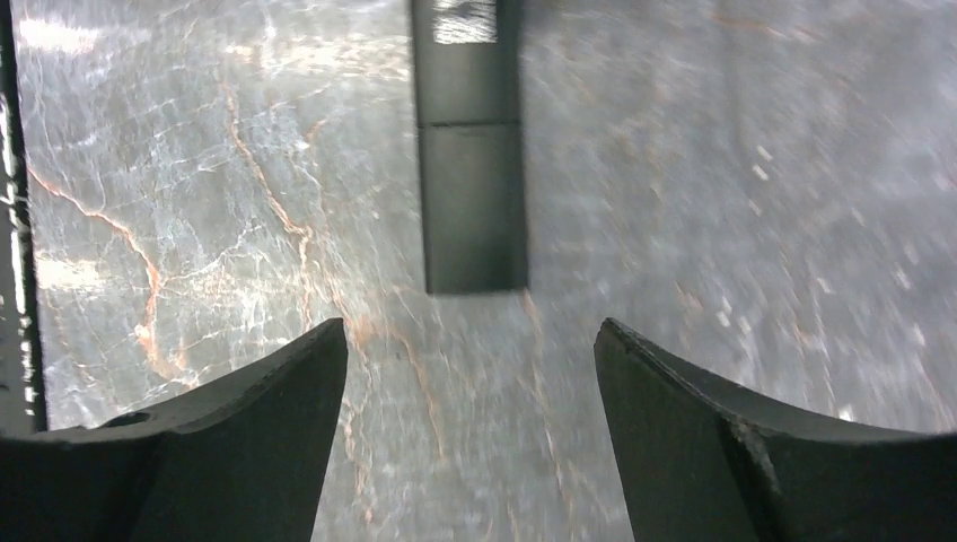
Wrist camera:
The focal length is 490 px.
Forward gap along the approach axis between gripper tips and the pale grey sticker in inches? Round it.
4 inches
